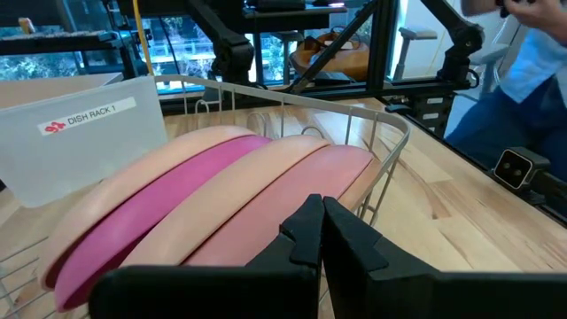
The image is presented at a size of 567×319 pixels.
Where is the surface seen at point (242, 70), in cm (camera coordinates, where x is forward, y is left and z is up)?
(67.3, 10.3, 21.5)

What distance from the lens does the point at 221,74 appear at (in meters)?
0.657

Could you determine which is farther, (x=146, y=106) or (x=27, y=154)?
(x=146, y=106)

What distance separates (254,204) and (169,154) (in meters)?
0.065

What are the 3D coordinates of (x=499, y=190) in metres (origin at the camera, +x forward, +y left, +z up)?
(0.418, -0.314, -0.042)

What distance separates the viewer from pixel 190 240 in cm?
12.2

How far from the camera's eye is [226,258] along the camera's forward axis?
11.8 centimetres

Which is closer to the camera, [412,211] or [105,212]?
[105,212]

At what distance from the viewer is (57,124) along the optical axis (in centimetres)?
32.1

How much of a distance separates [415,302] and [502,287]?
11 millimetres

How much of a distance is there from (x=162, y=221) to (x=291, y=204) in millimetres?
60

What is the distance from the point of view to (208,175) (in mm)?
156

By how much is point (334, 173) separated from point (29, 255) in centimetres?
35.7

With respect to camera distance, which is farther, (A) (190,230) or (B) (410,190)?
(B) (410,190)

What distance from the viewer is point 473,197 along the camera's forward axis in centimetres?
40.7

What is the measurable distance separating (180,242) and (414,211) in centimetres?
34.2

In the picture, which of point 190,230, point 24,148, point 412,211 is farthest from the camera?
point 412,211

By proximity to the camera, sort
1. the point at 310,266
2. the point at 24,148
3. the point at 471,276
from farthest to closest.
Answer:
the point at 24,148
the point at 310,266
the point at 471,276

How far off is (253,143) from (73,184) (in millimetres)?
307

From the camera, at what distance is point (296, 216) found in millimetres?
87

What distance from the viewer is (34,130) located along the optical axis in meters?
0.307

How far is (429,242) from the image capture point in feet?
1.097

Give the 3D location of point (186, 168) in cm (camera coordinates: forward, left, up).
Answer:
(15.9, 5.5, -0.4)
